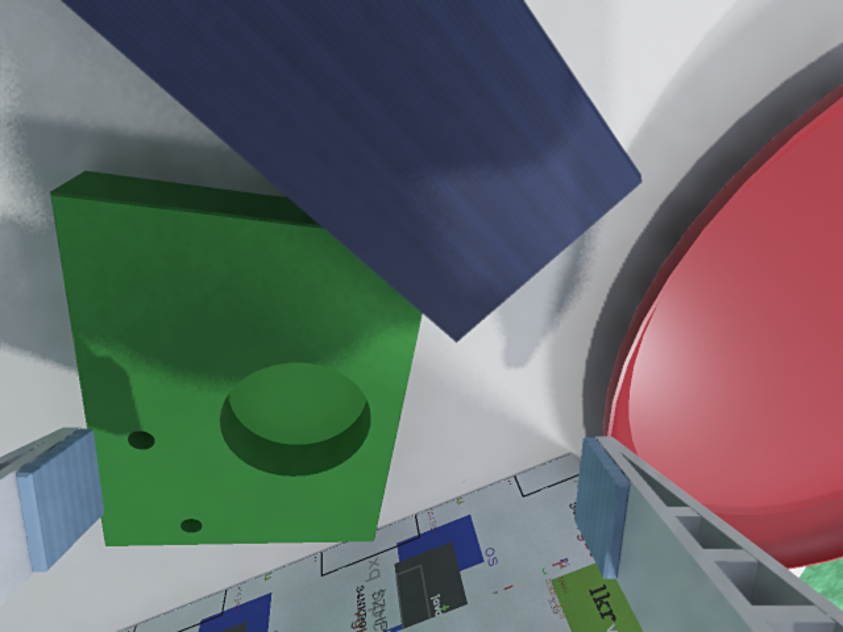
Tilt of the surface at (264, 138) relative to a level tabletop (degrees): 0
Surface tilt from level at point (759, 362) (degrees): 0
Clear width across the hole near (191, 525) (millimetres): 6
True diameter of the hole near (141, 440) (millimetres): 6
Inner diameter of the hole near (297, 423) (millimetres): 36
